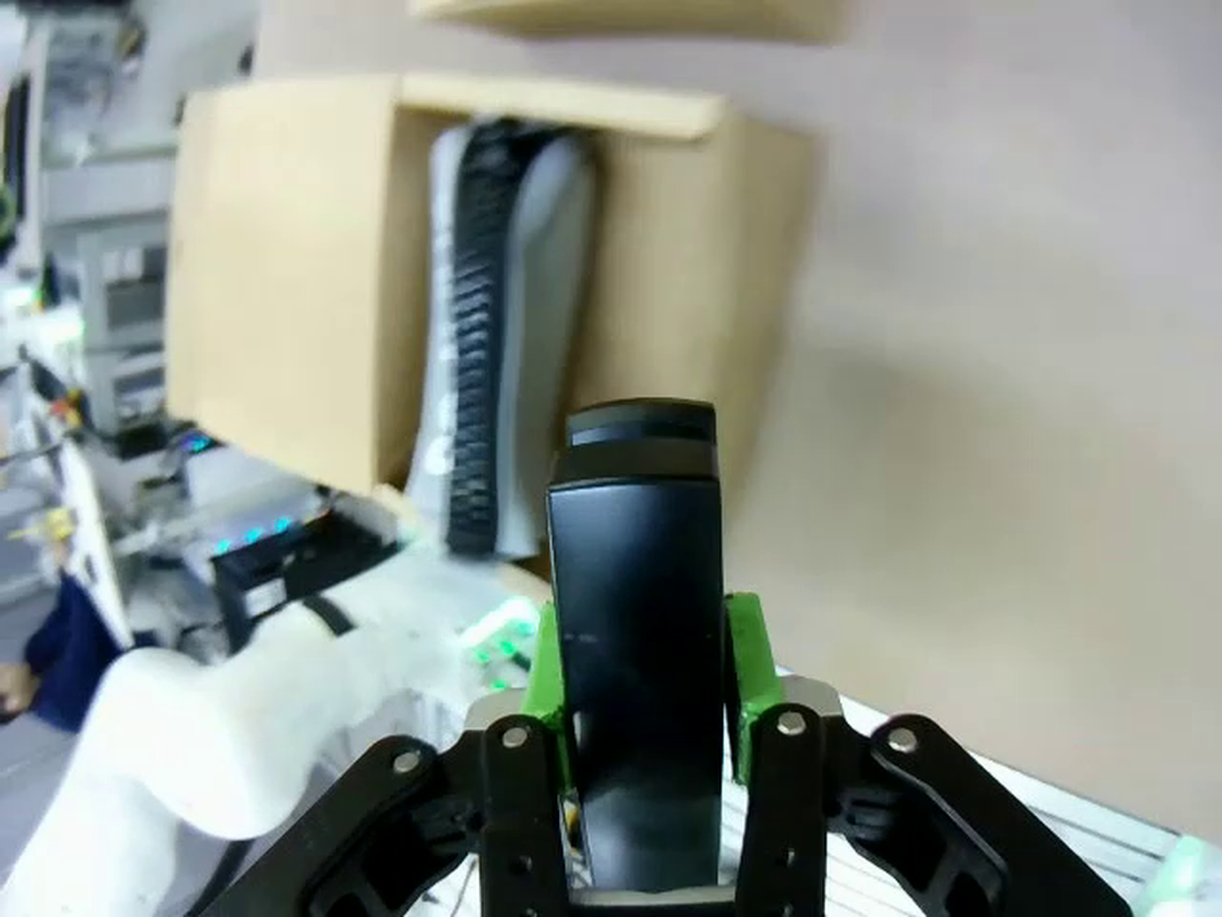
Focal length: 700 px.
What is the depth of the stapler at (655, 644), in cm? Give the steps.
True span ~ 2.7 cm
Endpoints: (560, 647), (722, 642)
Apparent span = sqrt((722 - 560)**2 + (647 - 642)**2) = 162 px
Distance = focal length * true span / apparent span = 700 * 2.7 / 162 = 11.7 cm
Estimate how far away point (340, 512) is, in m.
2.031
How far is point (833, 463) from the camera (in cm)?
32.1
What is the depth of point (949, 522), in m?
0.294
